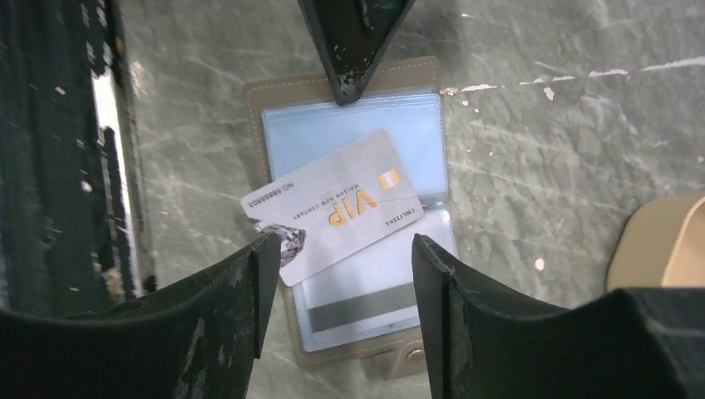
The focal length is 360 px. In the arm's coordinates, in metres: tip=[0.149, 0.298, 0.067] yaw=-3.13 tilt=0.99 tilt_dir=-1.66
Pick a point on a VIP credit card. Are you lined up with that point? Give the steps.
VIP credit card: at (341, 203)
Going straight down, the gripper lands at: (335, 241)
Error right in the image ≈ 0.002 m
Error up in the image ≈ 0.021 m
Image right, in the arm's axes = (cos(yaw), sin(yaw)) = (cos(-3.13), sin(-3.13)) = (-1.000, -0.012)
Image up, in the arm's axes = (-sin(yaw), cos(yaw)) = (0.012, -1.000)
Move = error right × image right + error up × image up = 0.002 × (-1.000, -0.012) + 0.021 × (0.012, -1.000) = (-0.002, -0.021) m
New position = tip + move = (0.149, 0.298) + (-0.002, -0.021) = (0.147, 0.277) m
Distance to move = √((-0.002)² + (-0.021)²) = 0.021 m
Lined up (within 0.02 m)? 0.021 ≥ 0.02, so no
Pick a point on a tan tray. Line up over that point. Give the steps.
Tan tray: at (659, 255)
Going straight down, the gripper lands at: (335, 241)
Error right in the image ≈ 0.179 m
Error up in the image ≈ -0.008 m
Image right, in the arm's axes = (cos(yaw), sin(yaw)) = (cos(-3.13), sin(-3.13)) = (-1.000, -0.012)
Image up, in the arm's axes = (-sin(yaw), cos(yaw)) = (0.012, -1.000)
Move = error right × image right + error up × image up = 0.179 × (-1.000, -0.012) + (-0.008) × (0.012, -1.000) = (-0.179, 0.006) m
New position = tip + move = (0.149, 0.298) + (-0.179, 0.006) = (-0.030, 0.304) m
Distance to move = √((-0.179)² + 0.006²) = 0.179 m
Already lined up (within 0.02 m)? 0.179 ≥ 0.02, so no
